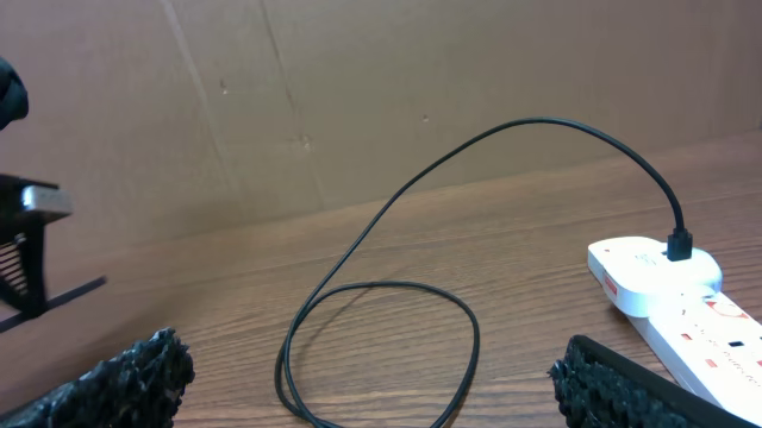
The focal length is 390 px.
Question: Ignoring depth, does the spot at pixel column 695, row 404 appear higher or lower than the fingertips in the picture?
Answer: In the picture, the spot at pixel column 695, row 404 appears lower than the fingertips.

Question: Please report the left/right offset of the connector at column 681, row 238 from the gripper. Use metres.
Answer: Best guess: 0.211 m to the right.

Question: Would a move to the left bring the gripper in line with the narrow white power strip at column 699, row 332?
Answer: no

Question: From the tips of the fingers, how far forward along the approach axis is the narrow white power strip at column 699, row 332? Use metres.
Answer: 0.131 m.

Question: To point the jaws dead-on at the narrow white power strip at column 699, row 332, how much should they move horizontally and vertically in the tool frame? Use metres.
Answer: Shift 0.216 m to the right and 0.110 m down.

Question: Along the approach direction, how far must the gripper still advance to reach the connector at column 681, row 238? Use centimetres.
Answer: 16.5 cm from the fingertips.

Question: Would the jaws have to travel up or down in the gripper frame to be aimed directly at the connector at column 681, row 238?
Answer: For pointing at the connector at column 681, row 238, the required vertical shift in gripper coordinates is down.

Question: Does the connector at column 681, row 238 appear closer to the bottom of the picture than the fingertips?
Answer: No.

